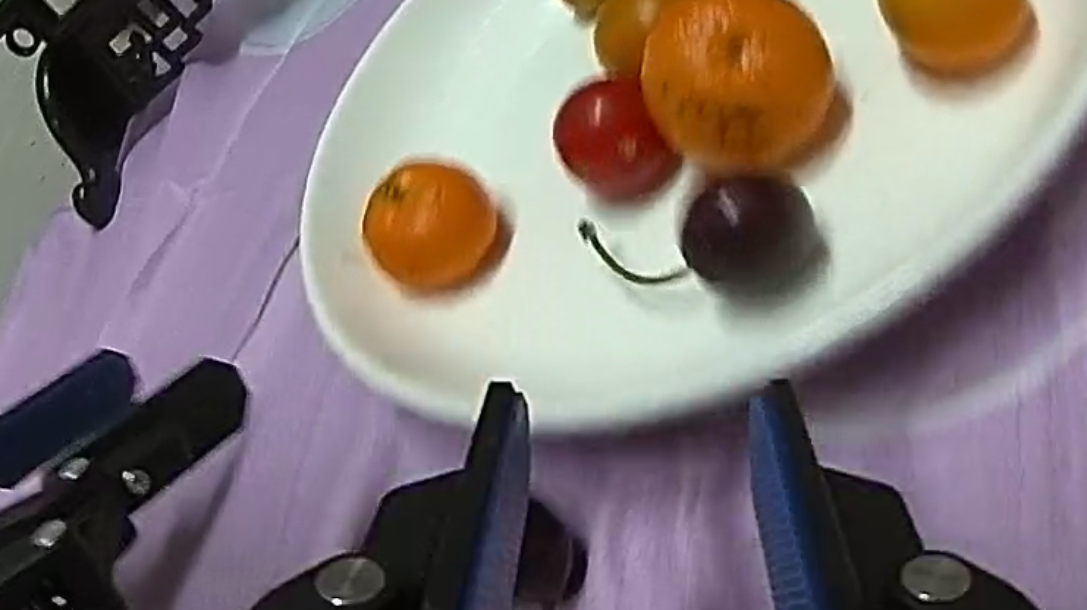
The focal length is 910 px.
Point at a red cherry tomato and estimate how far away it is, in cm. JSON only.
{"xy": [605, 134], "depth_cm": 22.7}
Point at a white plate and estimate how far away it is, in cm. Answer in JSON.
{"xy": [467, 75], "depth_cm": 32.2}
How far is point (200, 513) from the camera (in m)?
0.259
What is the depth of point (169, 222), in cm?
40.1
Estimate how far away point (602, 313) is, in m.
0.222
